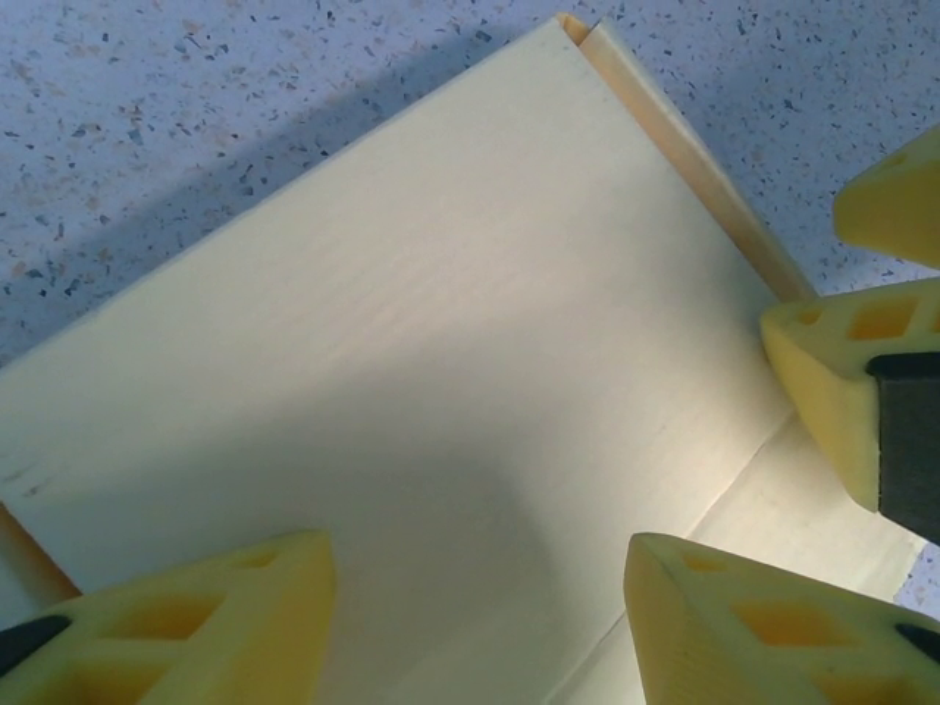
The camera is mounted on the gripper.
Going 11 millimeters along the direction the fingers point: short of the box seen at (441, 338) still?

Yes.

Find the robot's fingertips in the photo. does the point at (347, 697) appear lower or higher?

Lower.

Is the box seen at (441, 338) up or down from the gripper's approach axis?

Up.

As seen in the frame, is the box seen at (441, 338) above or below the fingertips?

Above.

